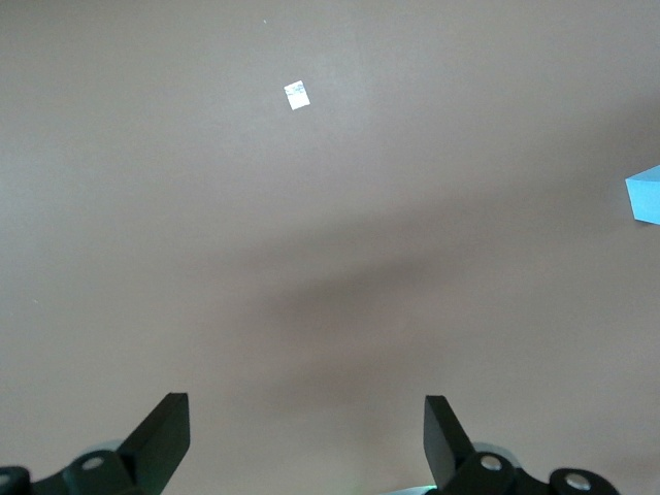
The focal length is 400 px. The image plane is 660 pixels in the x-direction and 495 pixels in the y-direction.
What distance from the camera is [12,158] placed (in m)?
0.52

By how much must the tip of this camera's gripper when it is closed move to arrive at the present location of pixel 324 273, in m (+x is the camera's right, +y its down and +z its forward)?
(-0.002, -0.032, 0.398)

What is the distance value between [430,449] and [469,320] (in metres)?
0.47

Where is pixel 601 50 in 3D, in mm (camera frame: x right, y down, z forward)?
(333, -250, 491)

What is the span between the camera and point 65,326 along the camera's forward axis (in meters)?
0.58

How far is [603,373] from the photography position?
60.5 cm

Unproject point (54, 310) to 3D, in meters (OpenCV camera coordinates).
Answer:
(-0.404, 0.085, 0.573)

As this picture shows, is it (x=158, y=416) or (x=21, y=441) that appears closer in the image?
(x=158, y=416)

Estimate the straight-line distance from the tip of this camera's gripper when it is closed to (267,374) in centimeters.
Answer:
46.2

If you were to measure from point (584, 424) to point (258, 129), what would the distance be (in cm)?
66.5

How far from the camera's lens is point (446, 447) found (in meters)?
0.12

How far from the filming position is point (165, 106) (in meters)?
0.51

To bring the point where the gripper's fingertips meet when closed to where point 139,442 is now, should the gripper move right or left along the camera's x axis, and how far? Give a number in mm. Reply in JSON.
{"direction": "left", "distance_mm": 46}

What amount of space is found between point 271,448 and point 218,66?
563 mm

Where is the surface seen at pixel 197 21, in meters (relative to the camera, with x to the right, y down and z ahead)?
(-0.164, -0.280, 0.480)

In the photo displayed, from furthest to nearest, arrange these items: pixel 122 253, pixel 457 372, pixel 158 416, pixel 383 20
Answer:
pixel 457 372
pixel 122 253
pixel 383 20
pixel 158 416

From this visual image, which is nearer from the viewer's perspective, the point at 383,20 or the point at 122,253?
the point at 383,20

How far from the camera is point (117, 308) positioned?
22.56 inches

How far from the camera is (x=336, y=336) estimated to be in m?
0.59

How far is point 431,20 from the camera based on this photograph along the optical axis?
0.48 metres

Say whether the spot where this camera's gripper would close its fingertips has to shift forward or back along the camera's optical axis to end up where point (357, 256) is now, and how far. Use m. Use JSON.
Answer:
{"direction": "forward", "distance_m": 0.392}

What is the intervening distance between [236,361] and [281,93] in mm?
383

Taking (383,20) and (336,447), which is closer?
(383,20)

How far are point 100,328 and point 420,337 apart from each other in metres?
0.47

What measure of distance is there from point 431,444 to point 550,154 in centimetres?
49.9

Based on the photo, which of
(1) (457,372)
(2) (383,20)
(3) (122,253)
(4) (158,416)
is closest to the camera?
(4) (158,416)

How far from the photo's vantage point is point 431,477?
652 millimetres
